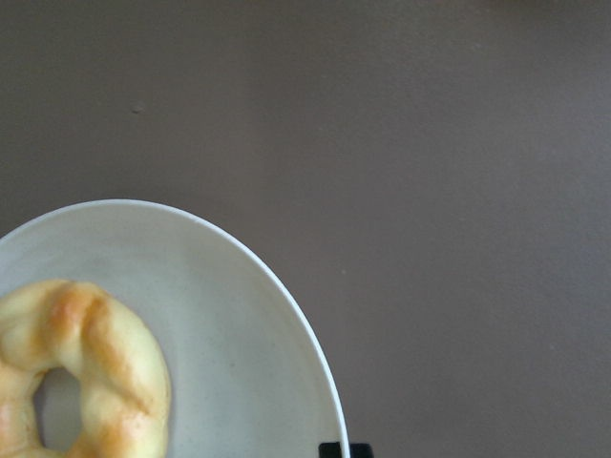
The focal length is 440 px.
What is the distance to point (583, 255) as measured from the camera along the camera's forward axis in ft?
0.560

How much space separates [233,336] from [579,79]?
6.95 inches

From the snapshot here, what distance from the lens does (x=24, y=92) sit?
0.758ft

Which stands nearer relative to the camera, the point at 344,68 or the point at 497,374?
the point at 497,374

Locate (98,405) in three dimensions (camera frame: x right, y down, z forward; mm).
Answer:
(-76, 65, 161)

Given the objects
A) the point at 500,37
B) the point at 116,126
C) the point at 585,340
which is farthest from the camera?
the point at 116,126

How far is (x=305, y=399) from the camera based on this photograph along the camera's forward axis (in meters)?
0.172

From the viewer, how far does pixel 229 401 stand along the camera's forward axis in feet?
0.591

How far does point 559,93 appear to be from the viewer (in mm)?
180

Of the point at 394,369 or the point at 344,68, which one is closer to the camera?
the point at 394,369

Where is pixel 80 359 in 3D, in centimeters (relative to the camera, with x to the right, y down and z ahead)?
(-8.5, 4.9, 16.5)

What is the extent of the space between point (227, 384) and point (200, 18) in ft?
0.562

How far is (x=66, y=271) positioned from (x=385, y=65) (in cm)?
16.6

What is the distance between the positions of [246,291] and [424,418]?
3.39 inches

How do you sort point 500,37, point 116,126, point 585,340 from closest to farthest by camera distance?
1. point 585,340
2. point 500,37
3. point 116,126

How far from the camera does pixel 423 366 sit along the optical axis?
176 mm

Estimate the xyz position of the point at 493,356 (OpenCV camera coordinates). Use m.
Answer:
(0.073, 0.050, 0.172)

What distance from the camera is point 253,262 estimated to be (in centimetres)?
17.9

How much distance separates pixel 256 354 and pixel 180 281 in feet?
0.145

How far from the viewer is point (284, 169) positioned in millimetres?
197

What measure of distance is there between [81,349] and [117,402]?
0.94 inches

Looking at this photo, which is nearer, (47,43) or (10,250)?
(10,250)

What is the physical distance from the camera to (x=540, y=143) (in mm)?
179
